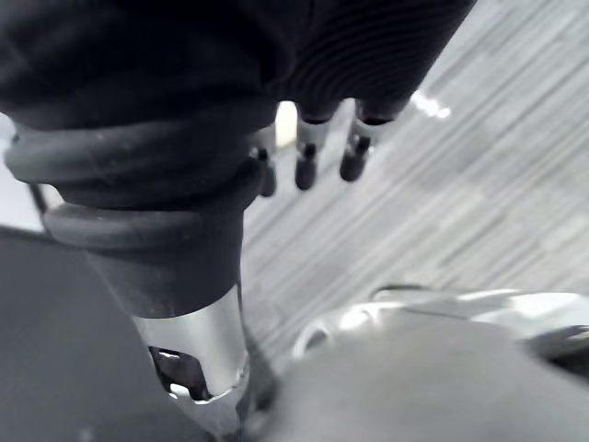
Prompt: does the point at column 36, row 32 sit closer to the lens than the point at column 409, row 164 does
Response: yes

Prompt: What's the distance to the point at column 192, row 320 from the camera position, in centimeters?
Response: 6.6cm

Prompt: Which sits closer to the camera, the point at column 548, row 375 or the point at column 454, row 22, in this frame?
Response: the point at column 454, row 22

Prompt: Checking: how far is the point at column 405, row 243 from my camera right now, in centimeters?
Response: 49.7cm

